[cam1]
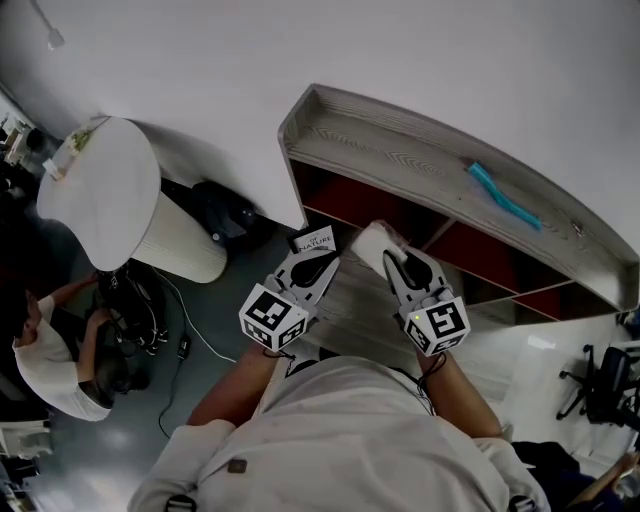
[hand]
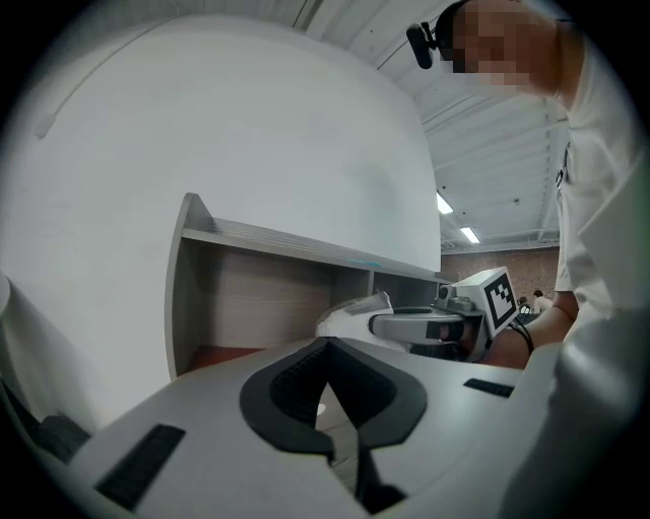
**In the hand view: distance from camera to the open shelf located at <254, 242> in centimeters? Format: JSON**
{"answer_cm": 19.6}

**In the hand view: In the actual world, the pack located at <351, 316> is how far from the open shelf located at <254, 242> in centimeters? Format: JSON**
{"answer_cm": 15.7}

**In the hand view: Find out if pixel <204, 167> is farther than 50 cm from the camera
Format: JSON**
{"answer": false}

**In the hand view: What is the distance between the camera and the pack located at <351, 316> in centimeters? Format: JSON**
{"answer_cm": 17.8}

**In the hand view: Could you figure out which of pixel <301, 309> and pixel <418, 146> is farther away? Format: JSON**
{"answer": "pixel <418, 146>"}

